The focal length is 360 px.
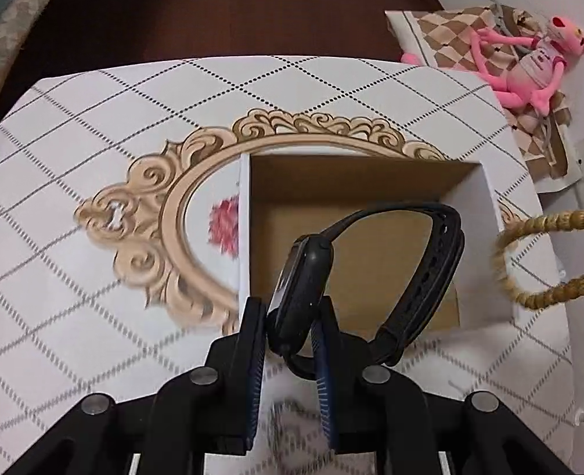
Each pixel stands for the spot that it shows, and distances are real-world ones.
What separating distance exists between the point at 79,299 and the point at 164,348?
0.079m

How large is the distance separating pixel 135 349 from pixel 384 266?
0.663ft

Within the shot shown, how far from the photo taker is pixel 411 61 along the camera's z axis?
2.070ft

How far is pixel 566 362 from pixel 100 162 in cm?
49.1

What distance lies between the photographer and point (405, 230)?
288 millimetres

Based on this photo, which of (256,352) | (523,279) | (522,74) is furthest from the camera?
(522,74)

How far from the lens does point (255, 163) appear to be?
22.6cm

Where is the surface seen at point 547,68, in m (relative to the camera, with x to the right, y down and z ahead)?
(0.551, -0.349, 0.554)

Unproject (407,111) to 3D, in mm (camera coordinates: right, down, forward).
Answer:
(118, -127, 334)

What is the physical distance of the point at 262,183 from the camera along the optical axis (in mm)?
252

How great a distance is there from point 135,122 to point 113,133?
0.91 inches

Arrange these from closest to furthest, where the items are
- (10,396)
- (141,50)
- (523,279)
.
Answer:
(10,396) < (523,279) < (141,50)

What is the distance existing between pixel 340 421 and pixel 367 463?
0.211 metres

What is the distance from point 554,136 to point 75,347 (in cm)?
92.3

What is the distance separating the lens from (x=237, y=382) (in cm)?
8.2

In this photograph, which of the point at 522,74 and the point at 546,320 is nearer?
the point at 546,320

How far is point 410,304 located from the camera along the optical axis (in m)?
0.117

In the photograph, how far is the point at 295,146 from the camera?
0.304 m

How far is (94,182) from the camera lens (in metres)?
0.270

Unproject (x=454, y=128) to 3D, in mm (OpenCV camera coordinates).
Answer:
(173, -112, 337)

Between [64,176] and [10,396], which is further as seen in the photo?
[64,176]

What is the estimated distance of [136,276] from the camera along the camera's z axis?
0.830ft

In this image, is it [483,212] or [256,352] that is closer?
[256,352]
